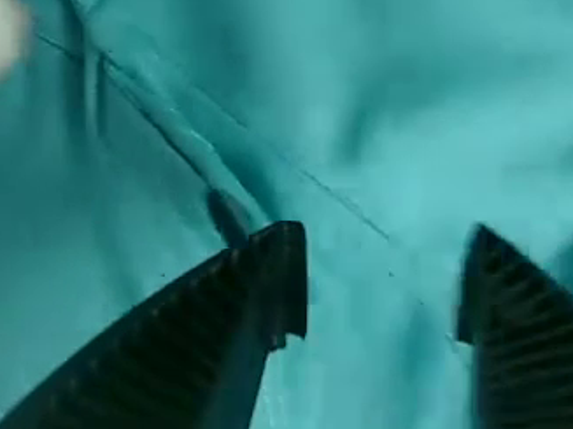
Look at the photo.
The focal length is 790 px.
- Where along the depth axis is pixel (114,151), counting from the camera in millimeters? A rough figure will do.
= 159
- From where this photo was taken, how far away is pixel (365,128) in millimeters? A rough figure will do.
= 160
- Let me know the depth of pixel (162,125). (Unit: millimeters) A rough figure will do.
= 159
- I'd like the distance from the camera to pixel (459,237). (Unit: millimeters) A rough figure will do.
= 166
